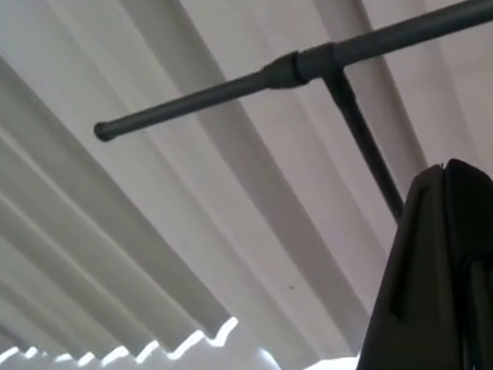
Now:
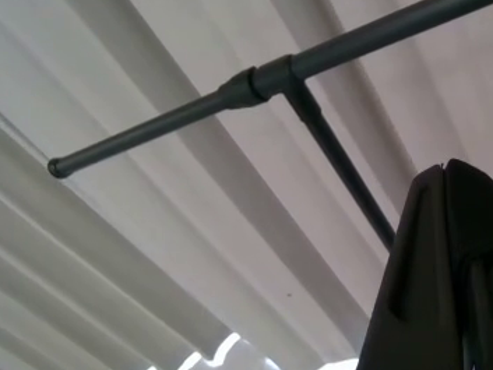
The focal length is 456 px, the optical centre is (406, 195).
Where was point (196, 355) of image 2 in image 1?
[198, 333]
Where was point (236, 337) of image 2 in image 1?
[236, 321]
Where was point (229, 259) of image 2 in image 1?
[240, 241]
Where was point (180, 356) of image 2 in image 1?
[183, 333]
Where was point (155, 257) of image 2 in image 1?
[169, 232]
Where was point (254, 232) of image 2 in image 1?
[268, 217]
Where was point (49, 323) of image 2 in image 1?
[61, 287]
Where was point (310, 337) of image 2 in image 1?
[307, 331]
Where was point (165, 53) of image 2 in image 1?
[200, 33]
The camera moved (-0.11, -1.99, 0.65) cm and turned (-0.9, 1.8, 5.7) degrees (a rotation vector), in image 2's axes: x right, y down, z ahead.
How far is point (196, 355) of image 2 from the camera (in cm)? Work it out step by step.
Match in image 1: (198, 333)
Lens distortion: small
Corrected for the turn = (198, 333) rotated by (0.9, -1.8, -5.7) degrees = (196, 348)
Shift in y = 348 - 355 = -7 px, too small to triangulate
Estimated depth ≈ 180.4 cm
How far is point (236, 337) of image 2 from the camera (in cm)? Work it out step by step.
Match in image 1: (236, 321)
Lens distortion: small
Corrected for the turn = (236, 321) rotated by (0.9, -1.8, -5.7) degrees = (233, 332)
Shift in y = 332 - 337 = -5 px, too small to triangulate
Estimated depth ≈ 177.1 cm
